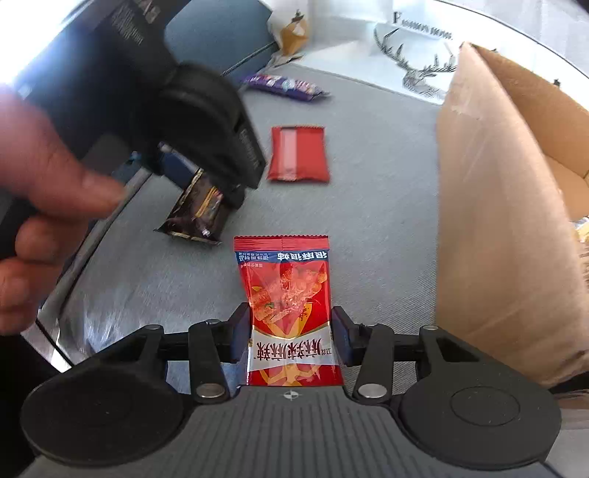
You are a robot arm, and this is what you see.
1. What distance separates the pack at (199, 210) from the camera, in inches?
7.7 in
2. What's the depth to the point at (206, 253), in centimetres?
19.8 cm
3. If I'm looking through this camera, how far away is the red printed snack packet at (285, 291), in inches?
5.2 in
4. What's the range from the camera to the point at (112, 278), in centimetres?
18.6 cm
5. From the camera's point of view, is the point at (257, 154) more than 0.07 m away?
yes
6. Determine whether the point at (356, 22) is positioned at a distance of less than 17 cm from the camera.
no
